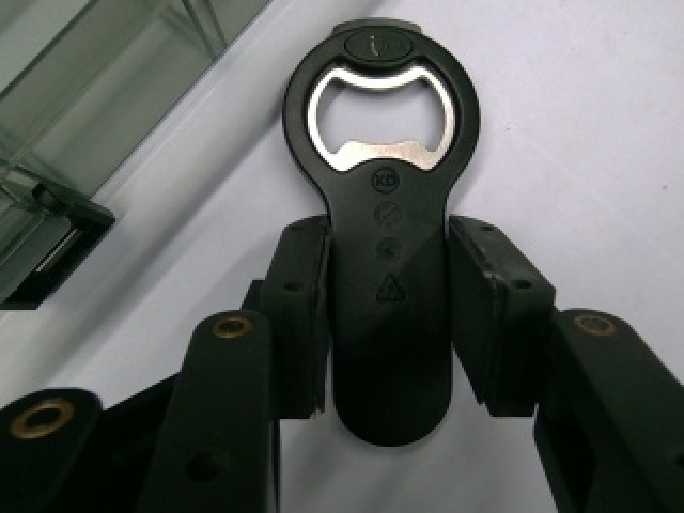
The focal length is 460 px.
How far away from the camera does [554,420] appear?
0.070 metres

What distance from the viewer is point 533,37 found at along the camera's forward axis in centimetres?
11.6

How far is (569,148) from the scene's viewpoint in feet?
0.371

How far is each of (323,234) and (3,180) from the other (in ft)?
0.181

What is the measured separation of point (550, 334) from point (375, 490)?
0.191ft

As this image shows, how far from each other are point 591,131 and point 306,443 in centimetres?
10.3

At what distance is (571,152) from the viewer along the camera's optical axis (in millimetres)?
113

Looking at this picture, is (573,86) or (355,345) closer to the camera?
(355,345)

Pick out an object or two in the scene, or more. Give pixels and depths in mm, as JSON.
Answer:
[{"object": "black bottle opener", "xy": [390, 246], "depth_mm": 90}, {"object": "black latch", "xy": [54, 242], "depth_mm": 90}]

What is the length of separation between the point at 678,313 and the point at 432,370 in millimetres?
69

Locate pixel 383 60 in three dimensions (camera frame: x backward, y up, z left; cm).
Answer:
(-10.8, 4.6, -1.0)

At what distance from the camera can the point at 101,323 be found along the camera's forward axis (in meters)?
0.108

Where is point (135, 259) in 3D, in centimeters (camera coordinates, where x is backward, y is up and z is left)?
(-10.9, -0.1, 4.8)

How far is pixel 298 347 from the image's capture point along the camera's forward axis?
0.073 metres

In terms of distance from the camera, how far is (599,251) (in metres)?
0.111

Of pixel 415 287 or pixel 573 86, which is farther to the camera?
pixel 573 86

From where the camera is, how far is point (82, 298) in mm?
108
